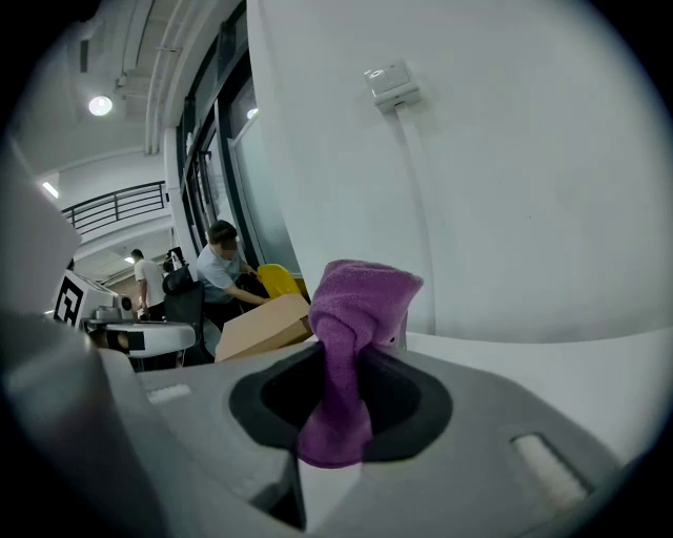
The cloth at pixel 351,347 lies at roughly 92 mm from the camera.
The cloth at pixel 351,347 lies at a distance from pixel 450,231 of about 277 mm.
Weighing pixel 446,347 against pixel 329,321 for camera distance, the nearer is pixel 329,321.
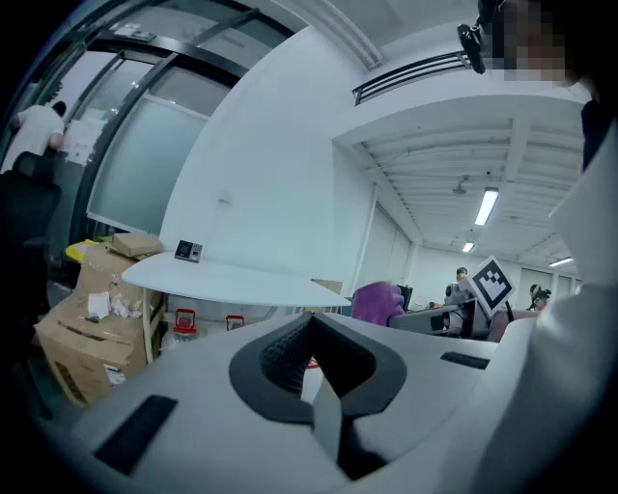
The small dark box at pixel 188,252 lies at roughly 790 mm from the camera.
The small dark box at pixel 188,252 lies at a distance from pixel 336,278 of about 1763 mm.
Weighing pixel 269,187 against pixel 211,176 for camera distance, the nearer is pixel 211,176.
